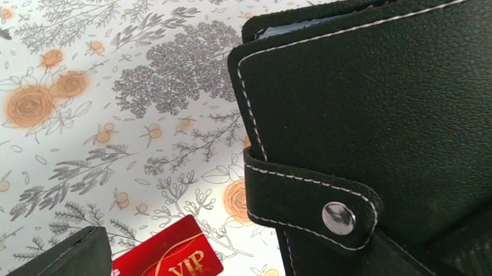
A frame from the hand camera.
**If this photo were rotated 180 degrees, would the metal snap stud end up right of centre?**
no

**After the wrist spins the camera 360 degrees about its viewing axis, where does the black stitched-leather folding card holder seen at [393, 84] appear, left or right?**
right

